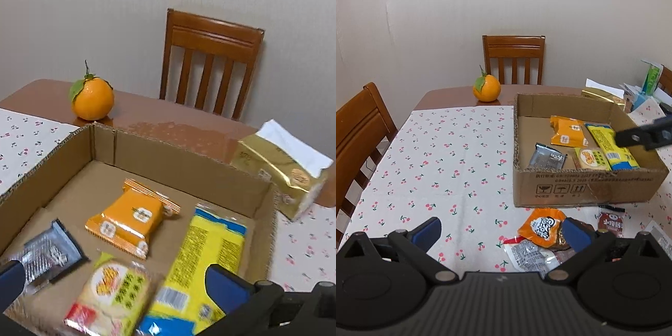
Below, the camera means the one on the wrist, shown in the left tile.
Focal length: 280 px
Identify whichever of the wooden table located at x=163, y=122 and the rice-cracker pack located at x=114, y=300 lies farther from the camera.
the wooden table
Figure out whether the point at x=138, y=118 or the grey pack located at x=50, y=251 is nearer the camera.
the grey pack located at x=50, y=251
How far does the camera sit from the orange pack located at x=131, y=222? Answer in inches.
11.0 inches
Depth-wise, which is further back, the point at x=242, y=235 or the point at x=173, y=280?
the point at x=242, y=235
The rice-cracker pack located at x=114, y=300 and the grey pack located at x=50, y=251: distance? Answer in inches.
3.2 inches
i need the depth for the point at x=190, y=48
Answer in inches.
41.7 inches
